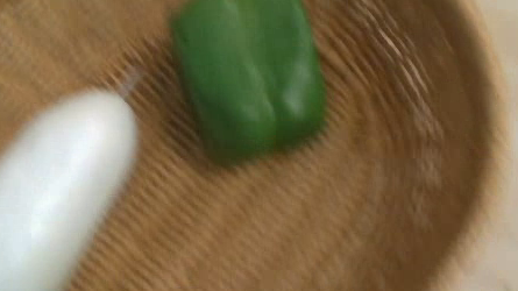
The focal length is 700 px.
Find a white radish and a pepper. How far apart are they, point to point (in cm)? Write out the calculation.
White radish: pixel (25, 231), depth ≈ 30.8 cm
Pepper: pixel (245, 48), depth ≈ 31.5 cm
Gap across the image ≈ 12.6 cm
Depth gap = 31.5 − 30.8 = 0.7 cm
Distance = √(gap across the image² + depth gap²) = √(12.6² + 0.7²) = 12.6 cm
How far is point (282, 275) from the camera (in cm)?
34.6
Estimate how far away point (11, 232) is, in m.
0.307
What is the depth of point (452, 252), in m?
0.275
